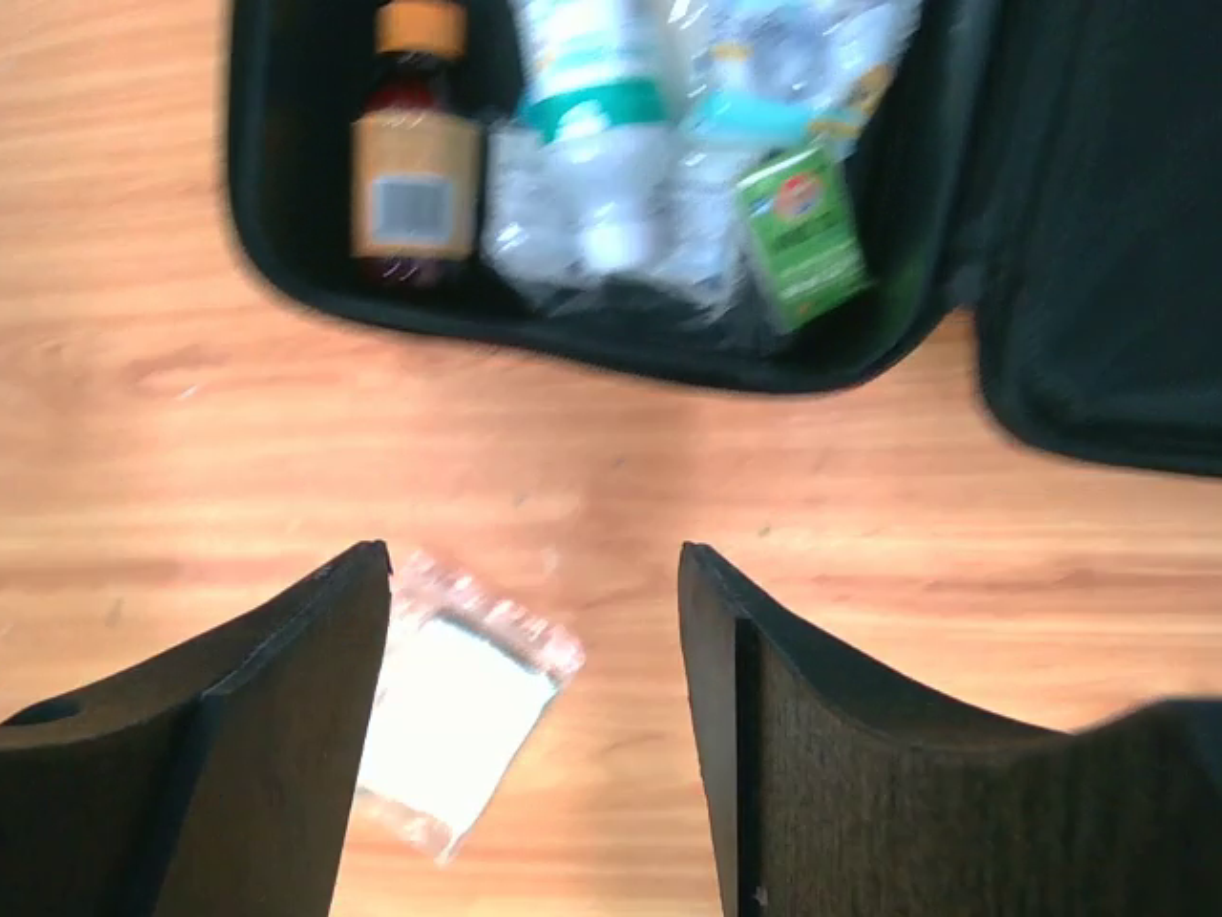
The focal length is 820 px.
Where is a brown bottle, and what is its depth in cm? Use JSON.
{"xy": [417, 182], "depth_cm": 28.7}
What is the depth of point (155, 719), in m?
0.070
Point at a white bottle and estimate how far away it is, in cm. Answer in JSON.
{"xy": [590, 39], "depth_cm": 25.9}
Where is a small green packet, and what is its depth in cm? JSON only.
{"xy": [793, 201], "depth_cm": 27.7}
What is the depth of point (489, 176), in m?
0.310
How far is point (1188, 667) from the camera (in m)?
0.321
